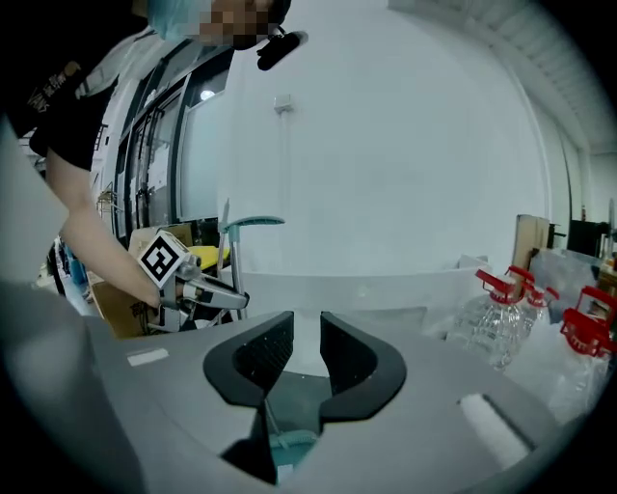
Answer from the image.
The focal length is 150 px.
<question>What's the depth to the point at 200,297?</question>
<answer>~0.196 metres.</answer>
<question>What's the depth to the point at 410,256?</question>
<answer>~0.541 metres.</answer>
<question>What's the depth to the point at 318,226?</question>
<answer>~0.595 metres.</answer>
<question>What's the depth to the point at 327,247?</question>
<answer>~0.603 metres.</answer>
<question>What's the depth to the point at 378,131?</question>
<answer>~0.478 metres.</answer>
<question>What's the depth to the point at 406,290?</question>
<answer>~0.373 metres.</answer>
